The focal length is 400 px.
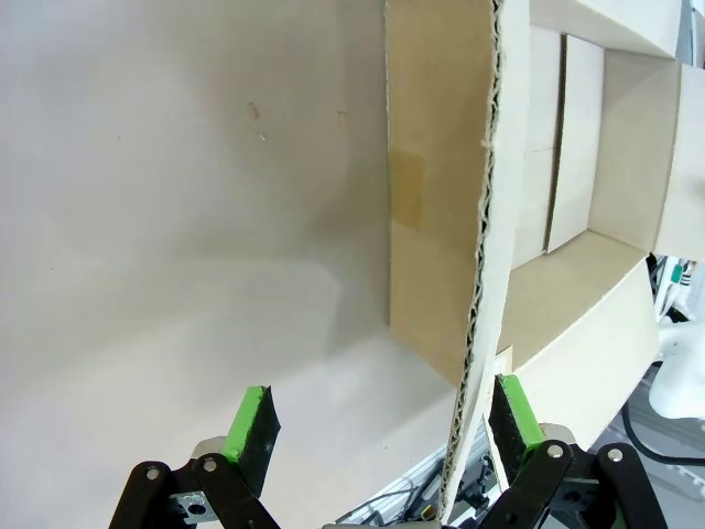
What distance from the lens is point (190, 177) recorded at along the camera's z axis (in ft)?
0.63

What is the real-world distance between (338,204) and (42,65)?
0.627ft

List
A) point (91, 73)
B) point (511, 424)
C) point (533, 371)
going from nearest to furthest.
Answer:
point (511, 424)
point (91, 73)
point (533, 371)

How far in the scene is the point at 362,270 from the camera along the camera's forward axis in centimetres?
28.3

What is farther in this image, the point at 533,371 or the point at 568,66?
the point at 568,66

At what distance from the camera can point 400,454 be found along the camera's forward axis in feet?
1.35

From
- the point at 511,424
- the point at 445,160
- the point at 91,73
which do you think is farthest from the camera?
the point at 445,160

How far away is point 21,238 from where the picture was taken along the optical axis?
150 mm

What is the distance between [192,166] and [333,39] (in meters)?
0.11

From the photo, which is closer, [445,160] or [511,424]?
[511,424]

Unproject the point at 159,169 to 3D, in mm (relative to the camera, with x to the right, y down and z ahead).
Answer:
(-98, -51, 182)

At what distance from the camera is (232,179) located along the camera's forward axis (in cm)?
20.7

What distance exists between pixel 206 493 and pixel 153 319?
0.15m

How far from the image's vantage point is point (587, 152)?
0.40 metres

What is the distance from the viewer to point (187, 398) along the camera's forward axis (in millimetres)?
238

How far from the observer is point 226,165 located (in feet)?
0.66

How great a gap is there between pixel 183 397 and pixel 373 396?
17.1cm

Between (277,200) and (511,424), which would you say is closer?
(511,424)

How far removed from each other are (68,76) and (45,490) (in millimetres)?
269

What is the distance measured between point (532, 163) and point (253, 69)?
0.28 m

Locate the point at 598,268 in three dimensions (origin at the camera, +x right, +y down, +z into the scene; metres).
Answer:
(0.264, -0.002, 0.373)

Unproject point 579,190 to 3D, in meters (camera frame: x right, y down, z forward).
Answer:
(0.270, -0.095, 0.417)

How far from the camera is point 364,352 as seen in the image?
1.030 feet
